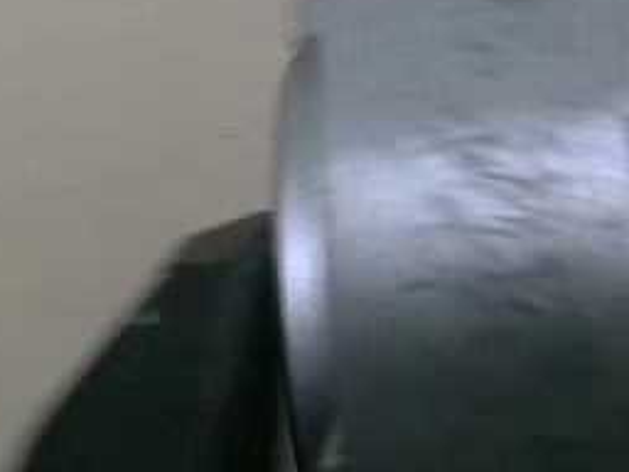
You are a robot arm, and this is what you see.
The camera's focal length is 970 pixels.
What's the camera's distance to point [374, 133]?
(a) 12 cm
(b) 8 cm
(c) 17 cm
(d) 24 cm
b
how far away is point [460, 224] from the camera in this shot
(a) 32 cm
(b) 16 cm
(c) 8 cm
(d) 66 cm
c
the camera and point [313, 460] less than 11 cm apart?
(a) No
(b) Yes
b
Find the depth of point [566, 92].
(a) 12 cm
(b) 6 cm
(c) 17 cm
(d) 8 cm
d
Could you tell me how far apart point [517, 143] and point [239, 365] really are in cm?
3 cm
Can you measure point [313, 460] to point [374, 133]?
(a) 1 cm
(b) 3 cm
b
